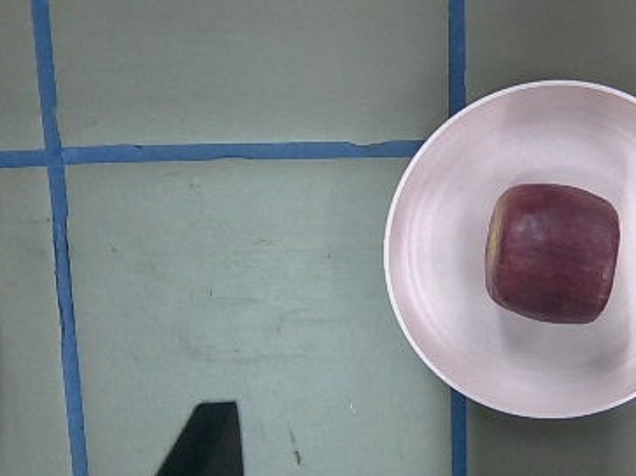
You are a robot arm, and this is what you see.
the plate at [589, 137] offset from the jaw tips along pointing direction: 33.3 cm.
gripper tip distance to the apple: 26.3 cm.
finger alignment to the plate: Right by 7.6 cm; up by 2.1 cm.
